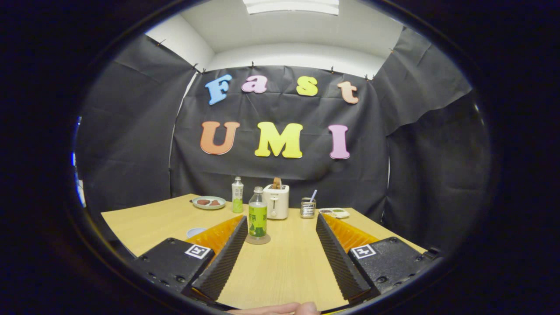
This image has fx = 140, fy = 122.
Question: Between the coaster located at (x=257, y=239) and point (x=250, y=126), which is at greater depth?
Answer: point (x=250, y=126)

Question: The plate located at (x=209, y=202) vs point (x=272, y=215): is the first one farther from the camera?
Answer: yes

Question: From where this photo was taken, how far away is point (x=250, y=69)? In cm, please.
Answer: 106.2 cm

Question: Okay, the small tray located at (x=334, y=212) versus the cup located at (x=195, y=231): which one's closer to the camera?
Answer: the cup

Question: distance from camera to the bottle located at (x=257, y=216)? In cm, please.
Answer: 40.2 cm

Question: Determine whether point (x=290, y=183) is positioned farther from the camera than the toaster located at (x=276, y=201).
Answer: yes

